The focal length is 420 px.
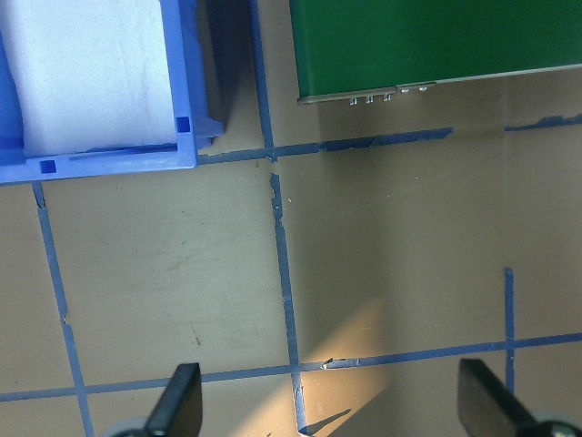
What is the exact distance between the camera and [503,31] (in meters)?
0.343

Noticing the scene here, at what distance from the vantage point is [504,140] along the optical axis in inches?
16.89

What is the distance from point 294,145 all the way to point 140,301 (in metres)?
0.235

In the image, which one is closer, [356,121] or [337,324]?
[356,121]

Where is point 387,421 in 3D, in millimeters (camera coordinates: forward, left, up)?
(487, -109, -233)

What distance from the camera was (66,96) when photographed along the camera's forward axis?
1.258ft

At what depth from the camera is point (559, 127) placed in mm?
428

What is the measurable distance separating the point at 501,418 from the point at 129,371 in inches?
17.49

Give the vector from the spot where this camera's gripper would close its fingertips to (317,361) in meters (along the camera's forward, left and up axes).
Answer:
(0.311, -0.015, -0.101)

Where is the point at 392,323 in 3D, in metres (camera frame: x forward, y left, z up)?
(0.465, -0.109, -0.114)

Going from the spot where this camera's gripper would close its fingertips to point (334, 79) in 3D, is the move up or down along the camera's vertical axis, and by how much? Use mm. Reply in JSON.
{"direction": "up", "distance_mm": 172}

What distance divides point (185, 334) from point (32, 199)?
0.694 ft

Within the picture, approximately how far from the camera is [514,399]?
117mm

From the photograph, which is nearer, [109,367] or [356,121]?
[356,121]

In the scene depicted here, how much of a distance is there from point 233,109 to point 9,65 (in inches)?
7.95

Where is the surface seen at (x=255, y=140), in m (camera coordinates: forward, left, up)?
(0.424, 0.039, 0.080)

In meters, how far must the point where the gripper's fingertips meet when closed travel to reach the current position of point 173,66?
0.220

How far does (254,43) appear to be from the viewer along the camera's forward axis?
406 mm

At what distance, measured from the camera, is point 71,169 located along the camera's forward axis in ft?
0.930

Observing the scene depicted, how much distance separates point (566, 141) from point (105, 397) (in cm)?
56.8

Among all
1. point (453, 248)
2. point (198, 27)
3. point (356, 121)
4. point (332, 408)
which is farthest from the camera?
point (332, 408)

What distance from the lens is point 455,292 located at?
1.506 feet

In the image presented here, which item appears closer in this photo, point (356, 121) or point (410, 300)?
point (356, 121)

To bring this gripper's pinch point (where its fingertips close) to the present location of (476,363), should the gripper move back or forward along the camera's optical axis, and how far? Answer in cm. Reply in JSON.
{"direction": "back", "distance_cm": 2.2}

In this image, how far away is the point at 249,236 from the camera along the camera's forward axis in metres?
0.443

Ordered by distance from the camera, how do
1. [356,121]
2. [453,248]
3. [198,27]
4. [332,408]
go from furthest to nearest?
1. [332,408]
2. [453,248]
3. [356,121]
4. [198,27]

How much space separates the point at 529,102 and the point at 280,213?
0.275m
